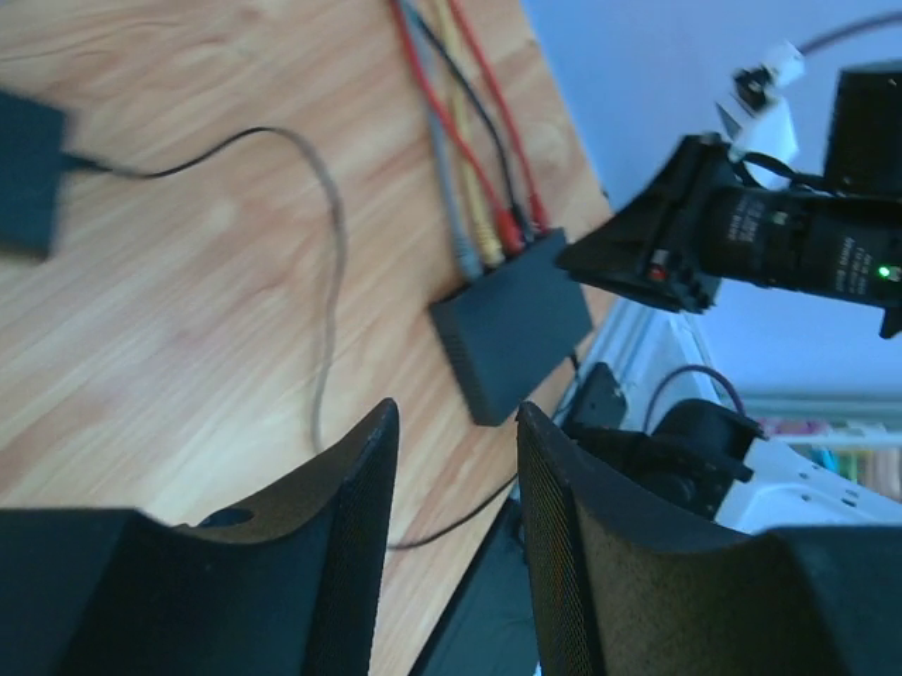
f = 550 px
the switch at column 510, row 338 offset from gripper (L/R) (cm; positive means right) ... 4
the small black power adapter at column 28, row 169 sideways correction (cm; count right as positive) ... -16
